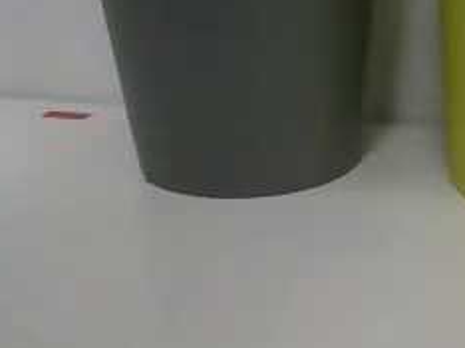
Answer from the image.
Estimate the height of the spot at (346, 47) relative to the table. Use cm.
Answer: 8.7 centimetres.
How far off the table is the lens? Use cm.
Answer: 18.5 centimetres.
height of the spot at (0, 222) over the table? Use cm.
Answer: 0.0 centimetres.
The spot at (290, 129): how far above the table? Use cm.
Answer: 4.2 centimetres.
